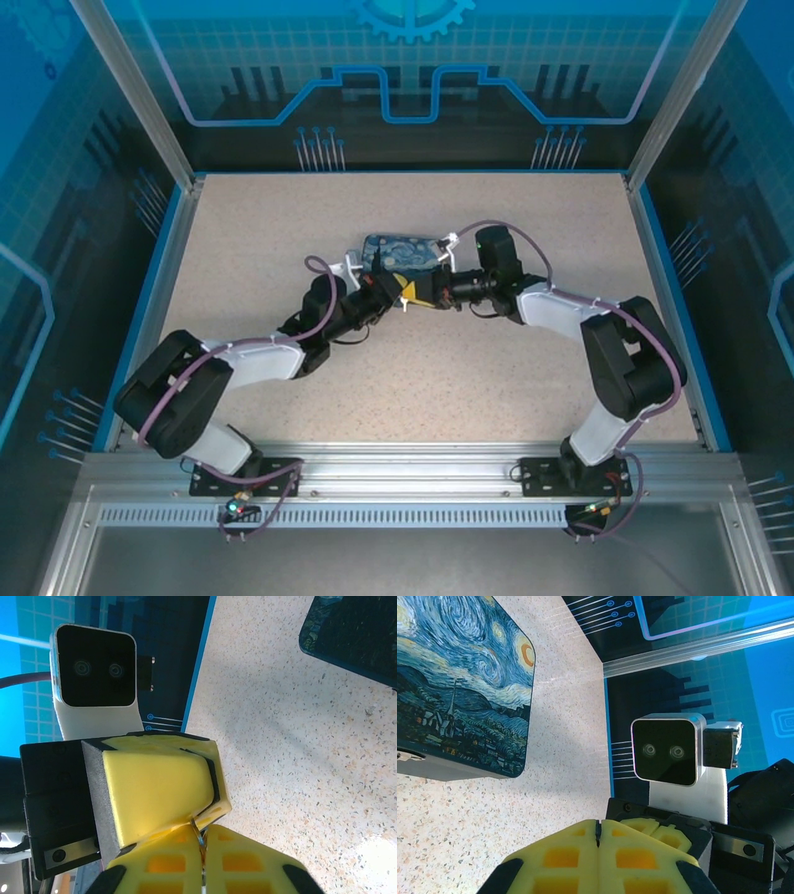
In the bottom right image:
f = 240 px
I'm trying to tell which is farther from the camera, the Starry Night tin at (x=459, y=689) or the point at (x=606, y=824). Starry Night tin at (x=459, y=689)
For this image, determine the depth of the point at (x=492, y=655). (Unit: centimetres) 17.1
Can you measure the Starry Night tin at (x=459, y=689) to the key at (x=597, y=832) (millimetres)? 120
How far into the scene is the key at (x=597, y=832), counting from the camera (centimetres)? 7.8
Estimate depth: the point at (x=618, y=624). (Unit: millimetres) 635
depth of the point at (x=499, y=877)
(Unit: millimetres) 55
